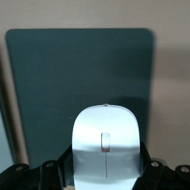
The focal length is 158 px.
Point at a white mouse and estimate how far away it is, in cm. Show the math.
Pixel: (105, 148)
Opposite edges: (72, 147), (139, 147)
Size in pixels = 139 - 72 = 67 px
Real size ~ 5.4 cm
Depth = focal length * real size / size in pixels = 158 * 5.4 / 67 = 12.7 cm
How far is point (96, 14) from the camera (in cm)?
15.1
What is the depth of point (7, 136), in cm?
19.6
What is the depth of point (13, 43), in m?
0.168
